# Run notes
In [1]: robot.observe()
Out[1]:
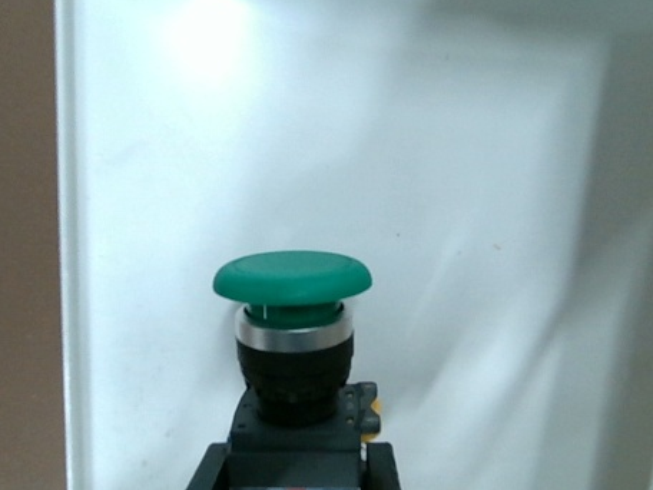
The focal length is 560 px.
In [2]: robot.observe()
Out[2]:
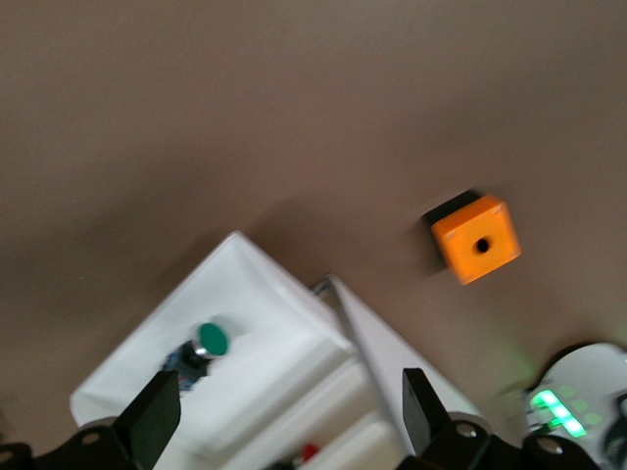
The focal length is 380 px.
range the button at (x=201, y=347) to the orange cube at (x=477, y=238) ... 13 in.
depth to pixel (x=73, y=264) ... 17 in.
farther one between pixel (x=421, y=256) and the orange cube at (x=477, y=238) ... Pixel (x=421, y=256).
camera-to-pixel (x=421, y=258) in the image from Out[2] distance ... 20 in.
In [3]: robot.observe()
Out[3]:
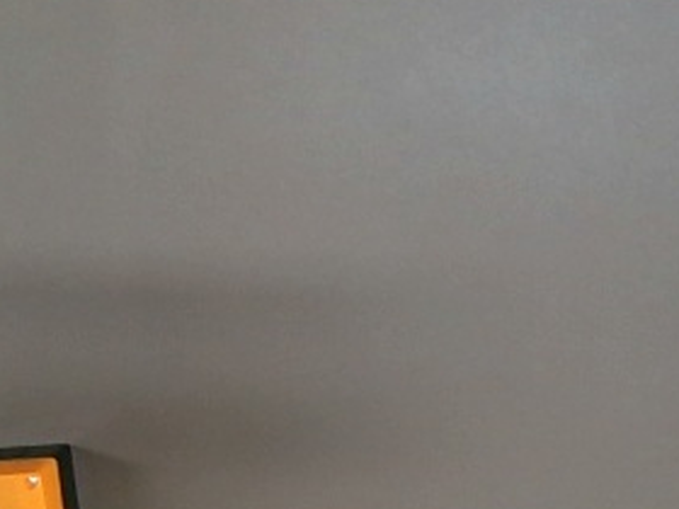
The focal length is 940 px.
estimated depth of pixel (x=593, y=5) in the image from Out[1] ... 9 in.
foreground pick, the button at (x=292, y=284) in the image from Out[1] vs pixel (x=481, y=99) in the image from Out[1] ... The button at (x=292, y=284) in the image from Out[1].
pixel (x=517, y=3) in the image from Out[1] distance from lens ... 9 in.
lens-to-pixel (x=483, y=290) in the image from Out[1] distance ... 10 in.
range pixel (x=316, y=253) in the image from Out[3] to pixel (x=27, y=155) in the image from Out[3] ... 8 in.
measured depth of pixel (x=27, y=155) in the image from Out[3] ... 25 in.
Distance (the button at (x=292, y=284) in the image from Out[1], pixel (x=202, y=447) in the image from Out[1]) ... 6 in.
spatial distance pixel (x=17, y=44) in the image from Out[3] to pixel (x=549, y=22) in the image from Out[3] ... 13 in.
